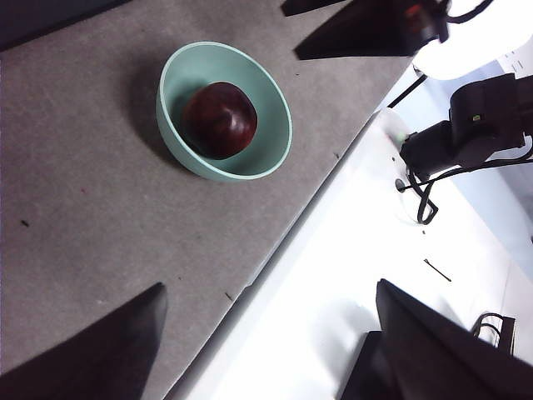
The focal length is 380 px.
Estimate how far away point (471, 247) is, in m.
0.565
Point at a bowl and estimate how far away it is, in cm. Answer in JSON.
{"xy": [279, 158], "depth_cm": 32.0}
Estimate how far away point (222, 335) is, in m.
0.308
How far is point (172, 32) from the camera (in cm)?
36.2
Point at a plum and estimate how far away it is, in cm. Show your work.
Pixel: (218, 120)
Edge pixels: (194, 94), (246, 146)
Size in the image = √((246 − 194)² + (146 − 94)²) = 74 px
Actual size ≈ 5.8 cm
Distance = focal length × actual size ÷ size in the image = 380 × 5.8 ÷ 74 = 29.8 cm
